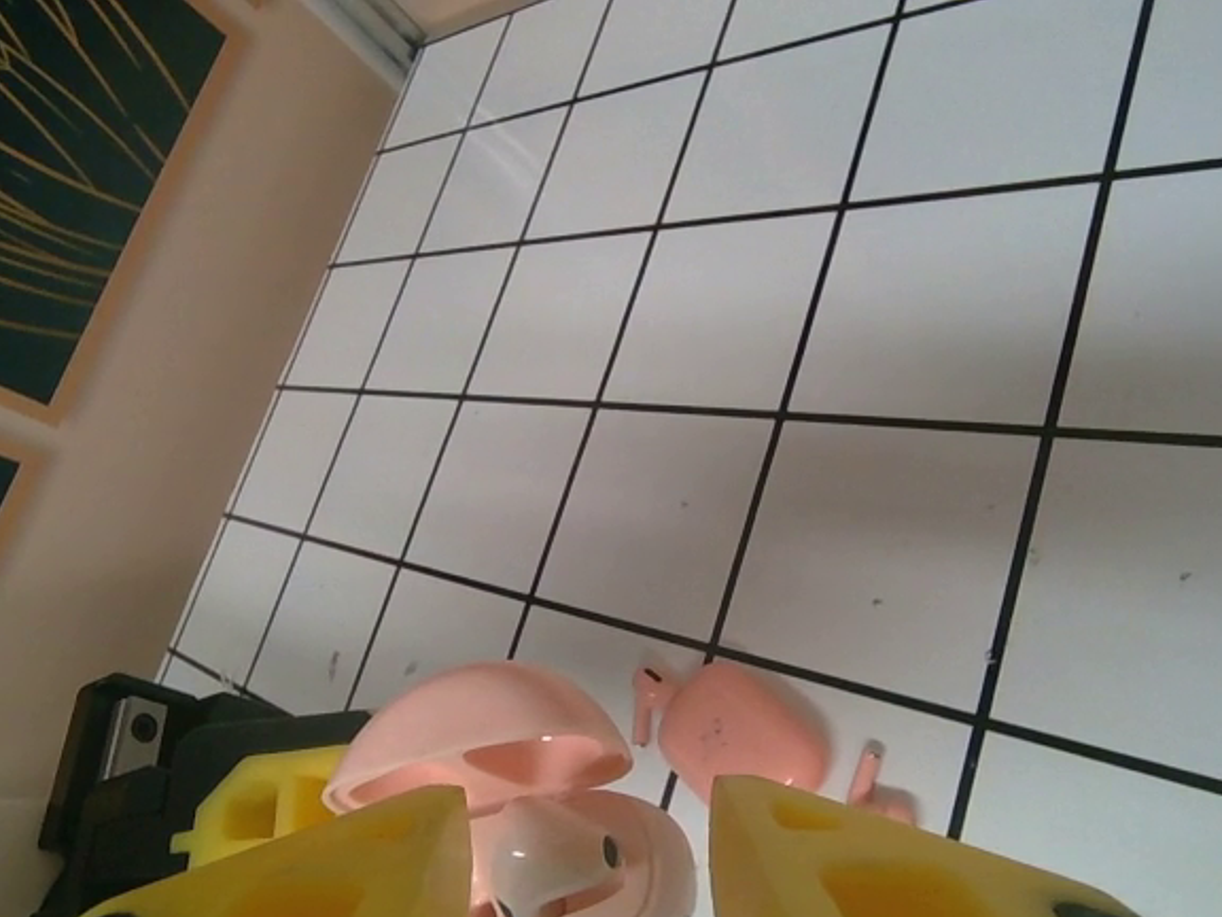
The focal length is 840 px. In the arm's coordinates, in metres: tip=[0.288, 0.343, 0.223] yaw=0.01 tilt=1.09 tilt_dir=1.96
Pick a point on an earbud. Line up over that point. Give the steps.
Earbud: at (556, 856)
Where the gripper would land: (683, 845)
Offset right in the image ~ -0.012 m
Offset up in the image ~ -0.002 m
Image right, in the arm's axes = (cos(yaw), sin(yaw)) = (cos(0.01), sin(0.01)) = (1.000, 0.010)
Image up, in the arm's axes = (-sin(yaw), cos(yaw)) = (-0.010, 1.000)
Move = offset right * image right + offset up * image up = -0.012 * (1.000, 0.010) + (-0.002) * (-0.010, 1.000) = (-0.012, -0.002) m
Goal = tip + move = (0.288, 0.343) + (-0.012, -0.002) = (0.276, 0.341) m
Length of the move = sqrt((-0.012)**2 + (-0.002)**2) = 0.012 m
Already lined up (within 0.02 m)? 0.012 < 0.02, so yes
